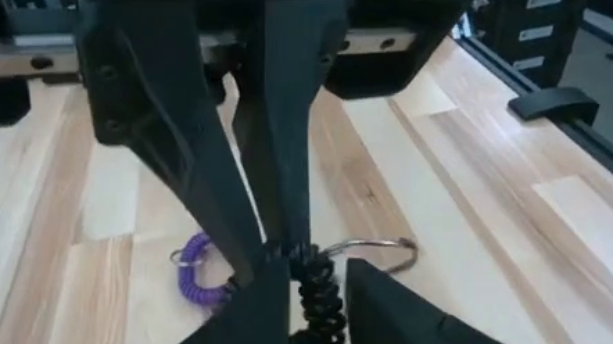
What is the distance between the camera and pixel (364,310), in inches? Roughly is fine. 3 inches
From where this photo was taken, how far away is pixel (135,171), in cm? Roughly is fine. 35 centimeters
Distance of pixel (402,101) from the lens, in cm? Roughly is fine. 40 centimeters
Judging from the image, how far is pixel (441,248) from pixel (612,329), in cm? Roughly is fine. 9 centimeters
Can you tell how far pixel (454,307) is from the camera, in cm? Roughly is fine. 24 centimeters
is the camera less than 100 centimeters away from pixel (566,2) yes
